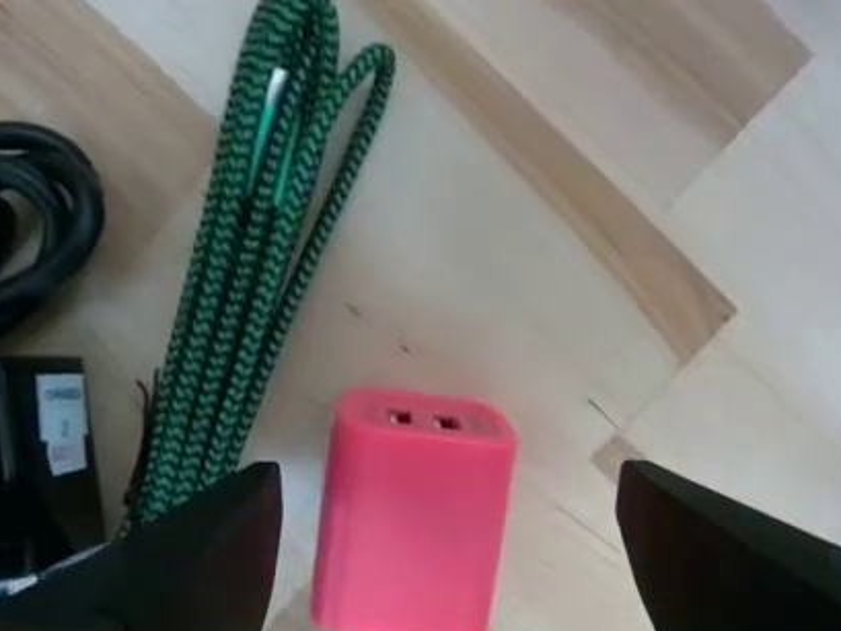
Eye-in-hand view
Along its own axes, the gripper should go toward the pink charger block at <408, 512> by 0.3 inches to the left and 0.2 inches down.
